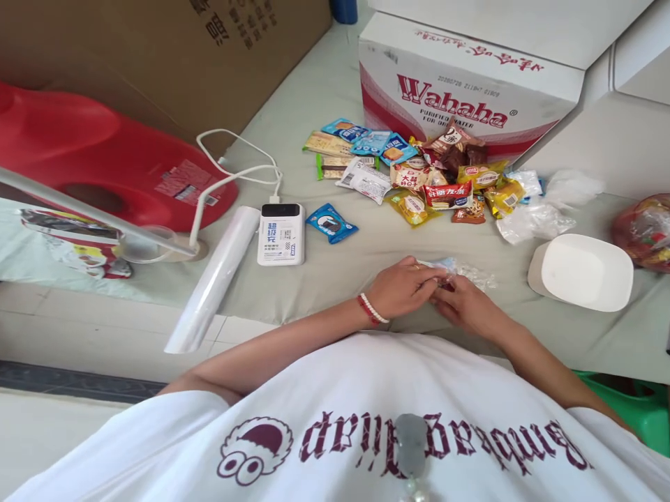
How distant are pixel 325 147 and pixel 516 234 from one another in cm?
44.3

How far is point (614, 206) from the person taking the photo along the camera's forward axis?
0.336m

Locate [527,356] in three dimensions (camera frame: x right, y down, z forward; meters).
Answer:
(0.250, 0.190, 0.231)

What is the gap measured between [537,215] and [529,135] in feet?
0.649

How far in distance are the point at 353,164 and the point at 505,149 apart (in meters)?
0.295

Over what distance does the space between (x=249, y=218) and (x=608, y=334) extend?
2.371 ft

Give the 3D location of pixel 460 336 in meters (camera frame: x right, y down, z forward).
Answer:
(0.221, 0.209, 0.351)

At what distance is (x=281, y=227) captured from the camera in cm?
43.1

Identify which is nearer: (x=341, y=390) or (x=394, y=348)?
(x=341, y=390)

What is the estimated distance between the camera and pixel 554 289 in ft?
0.935

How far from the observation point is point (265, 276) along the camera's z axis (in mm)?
440

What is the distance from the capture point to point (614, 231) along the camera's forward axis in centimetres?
30.6

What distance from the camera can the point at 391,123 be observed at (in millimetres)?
427

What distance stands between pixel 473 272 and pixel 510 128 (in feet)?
1.124

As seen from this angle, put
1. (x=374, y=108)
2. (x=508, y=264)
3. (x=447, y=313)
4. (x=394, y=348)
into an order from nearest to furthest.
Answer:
(x=394, y=348), (x=447, y=313), (x=508, y=264), (x=374, y=108)

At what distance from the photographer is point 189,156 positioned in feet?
1.285

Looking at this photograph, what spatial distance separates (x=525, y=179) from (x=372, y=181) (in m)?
0.324

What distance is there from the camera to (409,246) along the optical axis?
0.410 meters

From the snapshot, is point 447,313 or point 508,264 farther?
point 508,264

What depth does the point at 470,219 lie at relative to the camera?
38.6 centimetres

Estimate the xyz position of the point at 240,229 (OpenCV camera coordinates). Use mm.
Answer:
(-148, -48, 445)

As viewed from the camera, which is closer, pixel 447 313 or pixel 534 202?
pixel 447 313

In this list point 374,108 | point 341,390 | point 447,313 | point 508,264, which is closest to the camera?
point 341,390
